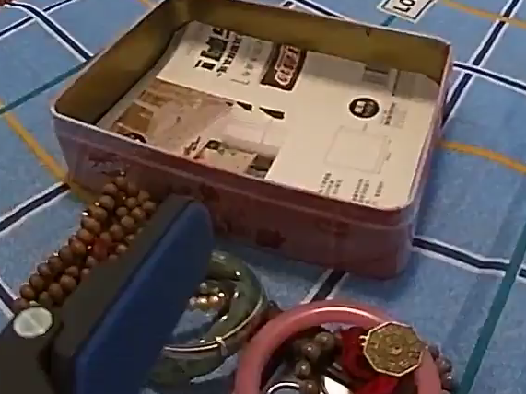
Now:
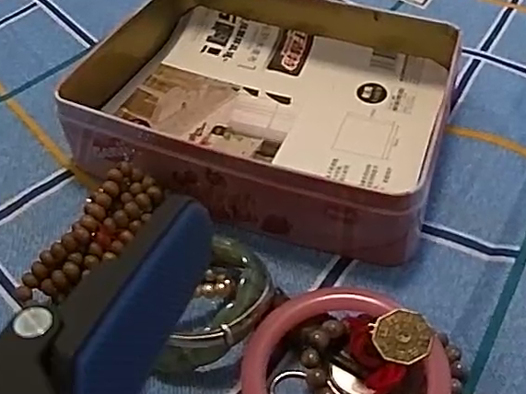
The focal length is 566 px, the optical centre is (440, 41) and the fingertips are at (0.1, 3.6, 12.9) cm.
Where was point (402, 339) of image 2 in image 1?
[393, 351]
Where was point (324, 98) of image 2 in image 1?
[317, 112]
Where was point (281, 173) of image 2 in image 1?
[274, 188]
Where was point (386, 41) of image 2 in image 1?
[378, 56]
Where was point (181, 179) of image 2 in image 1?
[176, 193]
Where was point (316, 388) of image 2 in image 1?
out of view
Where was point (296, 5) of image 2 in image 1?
[289, 20]
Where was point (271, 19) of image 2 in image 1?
[264, 34]
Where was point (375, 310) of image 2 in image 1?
[366, 323]
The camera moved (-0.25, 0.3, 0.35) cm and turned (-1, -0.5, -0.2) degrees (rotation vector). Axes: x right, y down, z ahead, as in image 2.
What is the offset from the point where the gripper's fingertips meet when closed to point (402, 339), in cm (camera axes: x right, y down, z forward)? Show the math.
Match in image 1: (393, 351)
Lens distortion: too large to triangulate
Estimated depth ≈ 18.9 cm
Right of the camera ≈ -1.4 cm
Down from the camera ≈ 11.1 cm
Offset = (right, down, depth) − fingertips = (-1.4, 11.1, 18.9) − (0.1, 3.6, 12.9) = (-1.5, 7.5, 6.0) cm
Between the fingers? no
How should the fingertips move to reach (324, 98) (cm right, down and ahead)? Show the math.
Match in image 1: (317, 112)
Lens distortion: small
Without the rotation = (317, 112) rotated by (1, 0.5, 0.2) degrees = (322, 101)
Parallax in y = 101 − 98 = 3 px, too small to triangulate
Estimated depth ≈ 33.8 cm
Right of the camera = (x − centre x) × depth ÷ focal length = (324 − 440) × 33.8 ÷ 566 = -6.9 cm
Down from the camera = (y − centre y) × depth ÷ focal length = (98 − 41) × 33.8 ÷ 566 = 3.4 cm
Offset = (right, down, depth) − fingertips = (-6.9, 3.4, 33.8) − (0.1, 3.6, 12.9) = (-7.0, -0.2, 20.9) cm
Between the fingers? no
